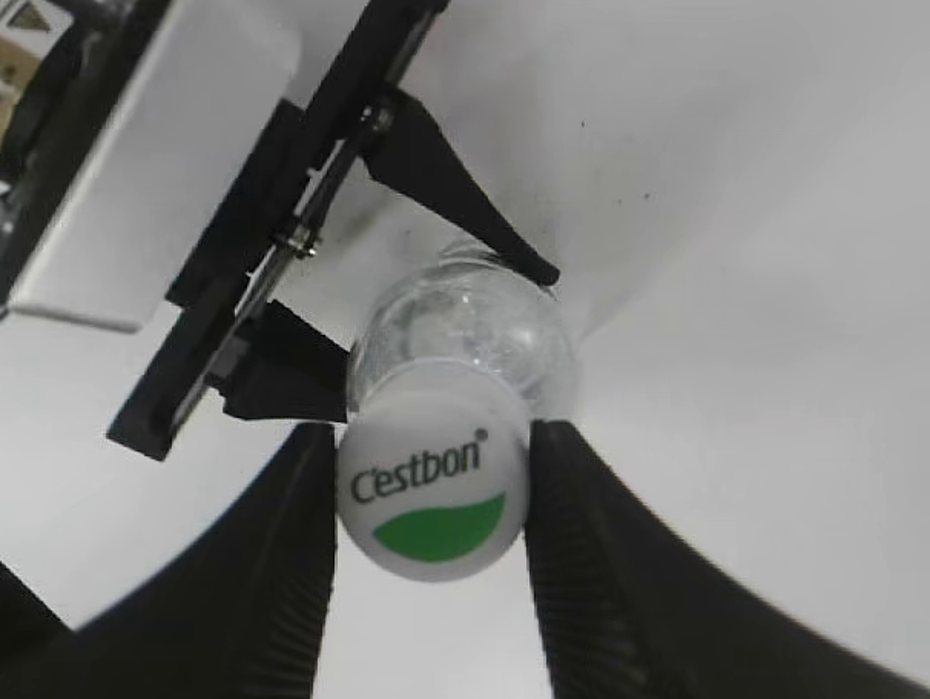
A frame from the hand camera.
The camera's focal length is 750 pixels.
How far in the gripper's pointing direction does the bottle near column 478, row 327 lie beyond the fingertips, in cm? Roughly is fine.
Around 3 cm.

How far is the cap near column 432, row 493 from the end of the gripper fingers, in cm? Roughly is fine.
Around 1 cm.

